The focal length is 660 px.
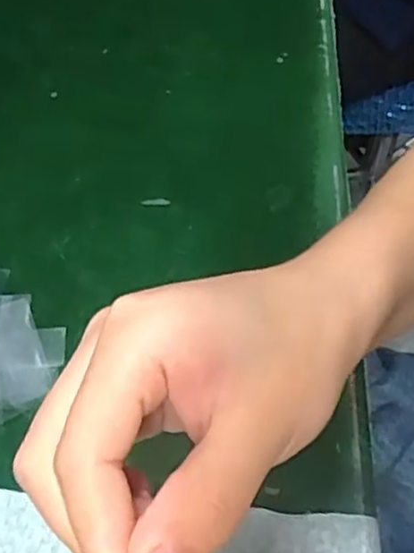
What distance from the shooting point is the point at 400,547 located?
0.486 m

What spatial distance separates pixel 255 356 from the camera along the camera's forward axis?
0.181m

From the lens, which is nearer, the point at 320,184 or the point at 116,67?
the point at 320,184

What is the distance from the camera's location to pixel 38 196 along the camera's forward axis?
372mm

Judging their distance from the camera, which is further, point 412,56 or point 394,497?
point 412,56

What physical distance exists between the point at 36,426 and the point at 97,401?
2.4cm

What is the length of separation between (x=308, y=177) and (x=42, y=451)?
0.248 m

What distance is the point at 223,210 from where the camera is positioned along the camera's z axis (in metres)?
0.366

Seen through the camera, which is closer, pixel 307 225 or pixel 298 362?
pixel 298 362

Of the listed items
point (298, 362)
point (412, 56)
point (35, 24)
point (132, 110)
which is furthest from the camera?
point (412, 56)

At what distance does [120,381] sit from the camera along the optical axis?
0.171 metres

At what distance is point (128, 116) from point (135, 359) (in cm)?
26.4

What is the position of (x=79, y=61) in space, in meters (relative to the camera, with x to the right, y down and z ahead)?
(-0.087, -0.147, 0.437)

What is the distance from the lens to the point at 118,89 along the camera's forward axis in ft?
1.382

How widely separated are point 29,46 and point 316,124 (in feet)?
0.690

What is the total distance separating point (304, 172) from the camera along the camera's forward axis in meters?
0.381

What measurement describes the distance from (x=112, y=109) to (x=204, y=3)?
16.5 centimetres

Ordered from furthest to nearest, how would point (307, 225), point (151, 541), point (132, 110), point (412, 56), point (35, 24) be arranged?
point (412, 56), point (35, 24), point (132, 110), point (307, 225), point (151, 541)

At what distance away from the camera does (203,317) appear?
0.182 m

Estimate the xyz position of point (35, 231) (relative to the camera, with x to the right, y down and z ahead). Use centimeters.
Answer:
(-9.5, -2.5, 36.0)

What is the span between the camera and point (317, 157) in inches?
15.28

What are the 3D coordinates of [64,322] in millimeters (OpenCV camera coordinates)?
(-70, 22, 328)

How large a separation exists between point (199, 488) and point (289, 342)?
4.5 centimetres
